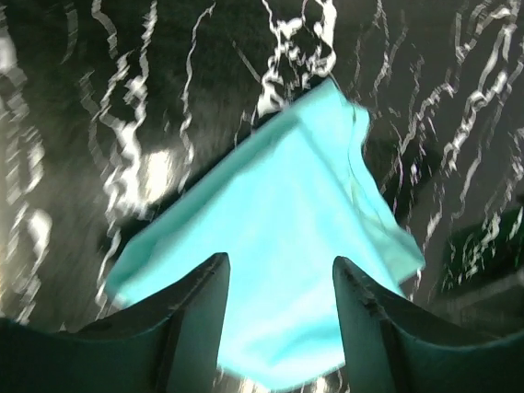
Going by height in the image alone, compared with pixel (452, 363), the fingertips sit higher.
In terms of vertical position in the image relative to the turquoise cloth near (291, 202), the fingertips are further down.
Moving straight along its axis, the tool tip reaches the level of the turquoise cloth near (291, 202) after 10.8 cm.
